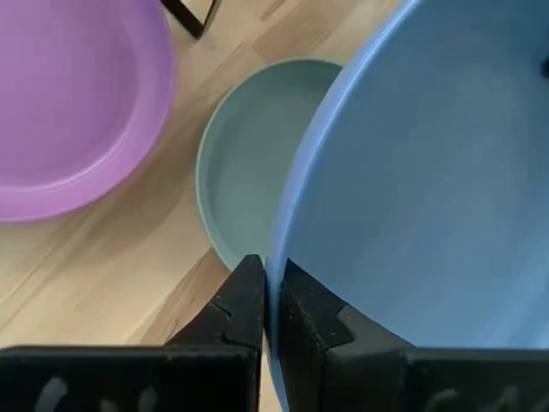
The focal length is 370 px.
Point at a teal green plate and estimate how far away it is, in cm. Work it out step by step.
Pixel: (263, 113)
Edges: (214, 247), (288, 61)
Size in the image = √((288 − 214)² + (247 − 61)²) = 200 px
True size ≈ 14.8 cm
Distance from the camera = focal length × true size / size in the image = 370 × 14.8 / 200 = 27.4 cm
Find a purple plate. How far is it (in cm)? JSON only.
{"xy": [22, 86], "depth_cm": 23.7}
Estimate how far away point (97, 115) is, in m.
0.250
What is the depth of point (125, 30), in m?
0.256
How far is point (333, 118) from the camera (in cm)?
8.3
